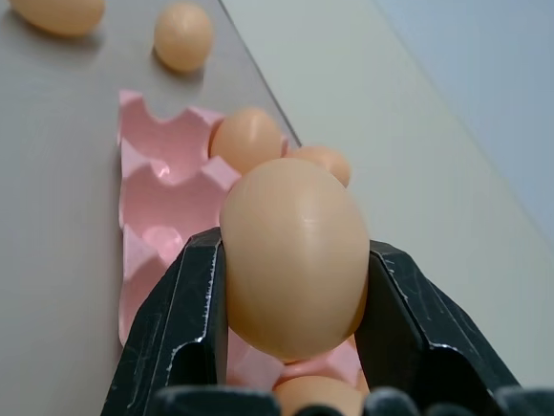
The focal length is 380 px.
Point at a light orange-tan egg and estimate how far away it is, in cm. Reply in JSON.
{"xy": [248, 137], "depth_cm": 20.6}
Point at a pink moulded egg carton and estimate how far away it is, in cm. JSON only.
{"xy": [174, 188], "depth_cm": 18.3}
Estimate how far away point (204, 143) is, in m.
0.21
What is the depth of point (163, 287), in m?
0.07
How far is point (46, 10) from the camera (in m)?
0.20
